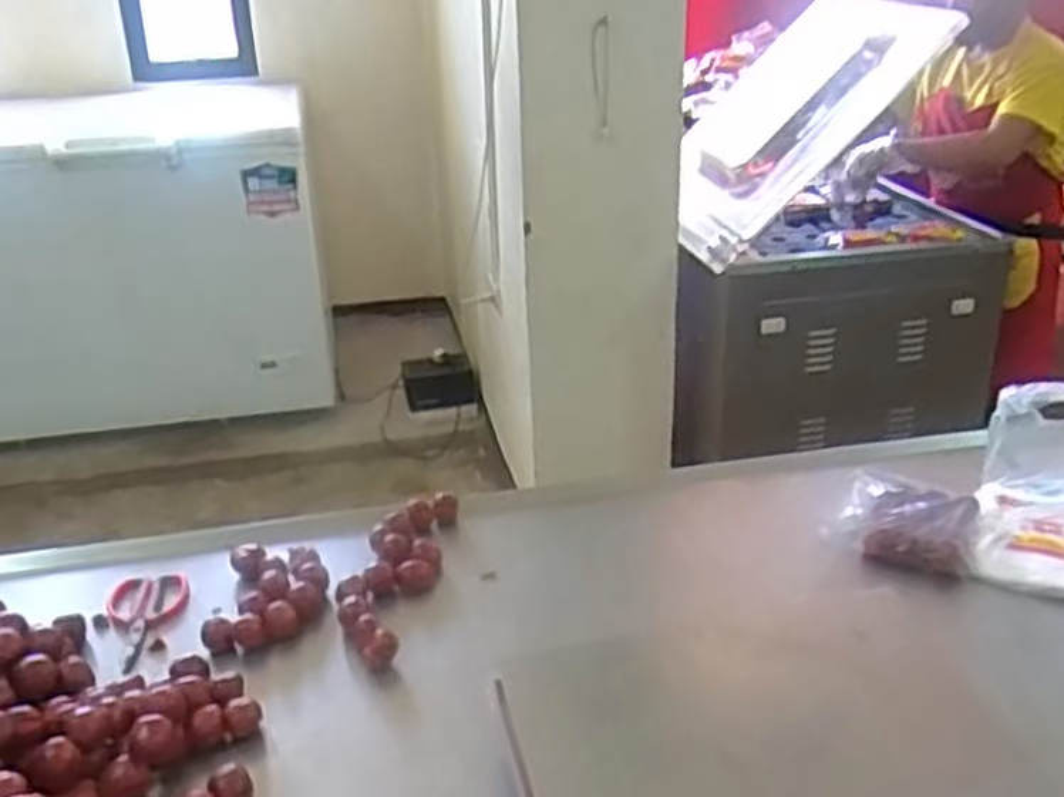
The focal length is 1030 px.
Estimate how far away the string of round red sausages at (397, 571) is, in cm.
110.8
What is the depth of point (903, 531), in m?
1.125
